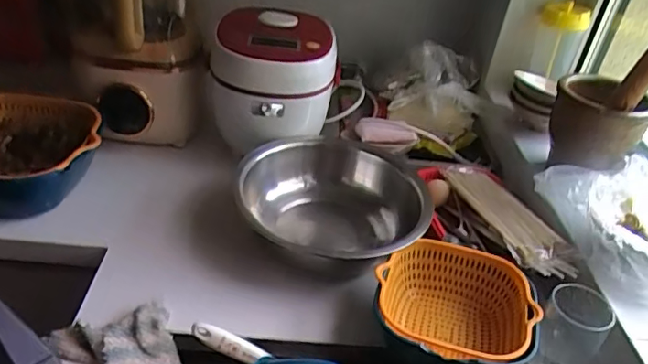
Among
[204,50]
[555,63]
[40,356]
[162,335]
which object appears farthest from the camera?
[555,63]

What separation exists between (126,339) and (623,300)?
0.567 metres

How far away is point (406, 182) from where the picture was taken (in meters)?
0.802

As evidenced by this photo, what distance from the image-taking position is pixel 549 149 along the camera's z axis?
0.901 m

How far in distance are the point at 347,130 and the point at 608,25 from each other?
57.1 centimetres

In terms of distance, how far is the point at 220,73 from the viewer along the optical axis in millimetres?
838

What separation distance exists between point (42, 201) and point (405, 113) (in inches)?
24.99

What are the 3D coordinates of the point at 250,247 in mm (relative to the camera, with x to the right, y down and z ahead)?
(-114, 102, 843)

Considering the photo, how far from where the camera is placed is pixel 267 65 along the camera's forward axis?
31.88 inches

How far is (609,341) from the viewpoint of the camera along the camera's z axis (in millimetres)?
608

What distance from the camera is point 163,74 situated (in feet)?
2.909

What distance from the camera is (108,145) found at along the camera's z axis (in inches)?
37.23

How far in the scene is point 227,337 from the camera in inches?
23.83

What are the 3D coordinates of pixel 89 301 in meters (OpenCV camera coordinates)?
(-0.331, 0.168, 0.765)

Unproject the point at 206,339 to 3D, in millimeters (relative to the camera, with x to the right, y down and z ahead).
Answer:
(-131, 175, 602)

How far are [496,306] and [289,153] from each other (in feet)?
1.259

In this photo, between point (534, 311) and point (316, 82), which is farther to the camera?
point (316, 82)

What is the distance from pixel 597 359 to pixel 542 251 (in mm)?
137

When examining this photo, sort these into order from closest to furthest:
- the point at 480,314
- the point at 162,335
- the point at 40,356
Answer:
the point at 40,356 → the point at 162,335 → the point at 480,314

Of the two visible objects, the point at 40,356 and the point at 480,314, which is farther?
the point at 480,314

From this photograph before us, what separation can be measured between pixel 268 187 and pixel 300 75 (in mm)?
184

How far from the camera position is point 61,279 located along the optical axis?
78.7 cm

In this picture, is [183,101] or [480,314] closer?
[480,314]
